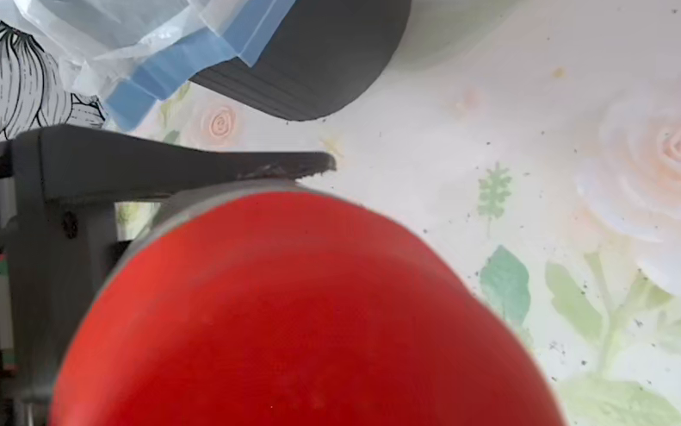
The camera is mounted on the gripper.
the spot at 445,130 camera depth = 436 mm
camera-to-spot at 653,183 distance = 364 mm
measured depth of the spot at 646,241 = 362 mm
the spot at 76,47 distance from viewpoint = 289 mm
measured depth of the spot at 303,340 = 62 mm
